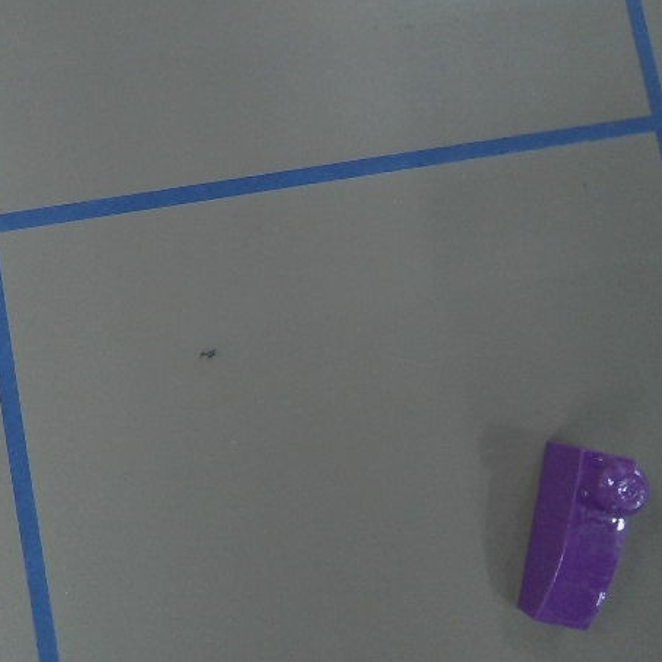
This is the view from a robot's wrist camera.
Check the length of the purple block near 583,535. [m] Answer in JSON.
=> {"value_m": 0.092}
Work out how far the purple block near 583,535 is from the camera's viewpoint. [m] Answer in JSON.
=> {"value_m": 0.345}
